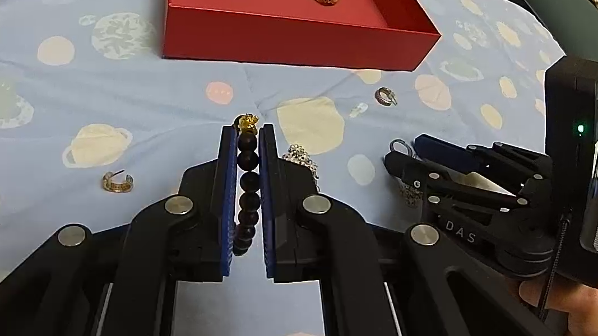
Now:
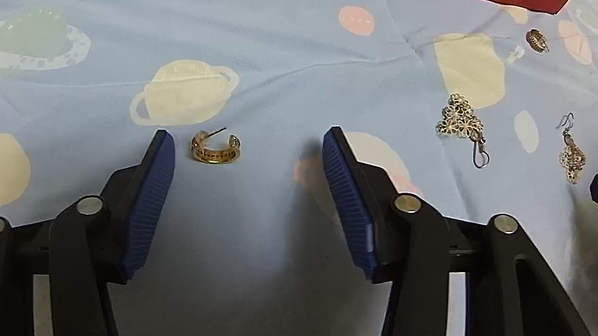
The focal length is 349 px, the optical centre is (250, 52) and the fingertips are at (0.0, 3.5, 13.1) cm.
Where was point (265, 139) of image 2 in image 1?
[149, 176]
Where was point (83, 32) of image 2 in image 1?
[27, 101]
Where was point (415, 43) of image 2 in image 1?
[263, 108]
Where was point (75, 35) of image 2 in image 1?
[23, 103]
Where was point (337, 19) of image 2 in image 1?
[204, 92]
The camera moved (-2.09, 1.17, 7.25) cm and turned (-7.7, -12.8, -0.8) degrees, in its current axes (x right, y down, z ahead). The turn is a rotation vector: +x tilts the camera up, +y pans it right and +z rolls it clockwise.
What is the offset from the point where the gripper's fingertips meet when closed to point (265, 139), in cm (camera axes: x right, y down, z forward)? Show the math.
In image 1: (149, 176)
Lens distortion: too large to triangulate
Estimated depth ≈ 12.8 cm
Right of the camera = (x - centre x) * depth / focal length = (265 - 250) * 12.8 / 349 = 0.6 cm
Down from the camera = (y - centre y) * depth / focal length = (139 - 52) * 12.8 / 349 = 3.2 cm
Offset = (right, down, depth) - fingertips = (0.6, 3.2, 12.8) - (0.0, 3.5, 13.1) = (0.6, -0.3, -0.3) cm
Is that point where the fingertips would close? yes
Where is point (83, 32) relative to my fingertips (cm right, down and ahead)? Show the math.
In image 1: (27, 101)
Lens distortion: too large to triangulate
Estimated depth ≈ 14.9 cm
Right of the camera ≈ -7.8 cm
Down from the camera ≈ -0.9 cm
Offset = (right, down, depth) - fingertips = (-7.8, -0.9, 14.9) - (0.0, 3.5, 13.1) = (-7.8, -4.4, 1.8) cm
Is that point where the fingertips would close? no
